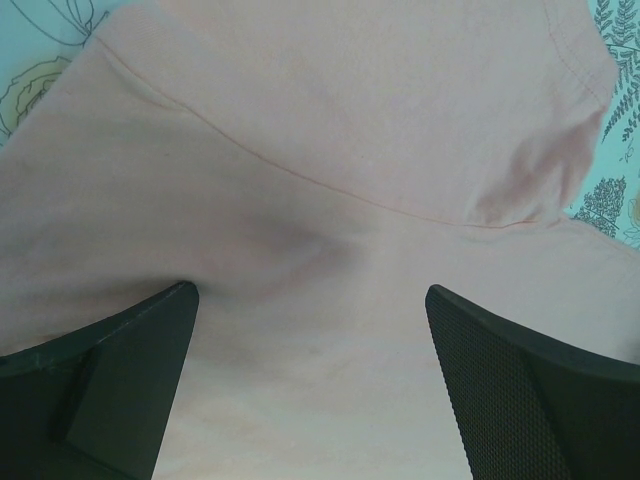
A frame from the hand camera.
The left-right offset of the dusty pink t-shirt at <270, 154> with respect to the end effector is 1.5 cm left.
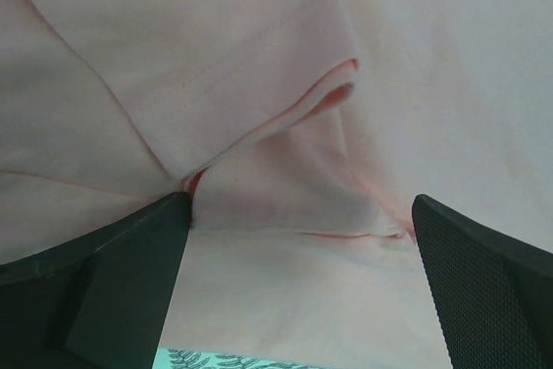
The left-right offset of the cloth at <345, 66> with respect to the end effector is 1.8 cm right.
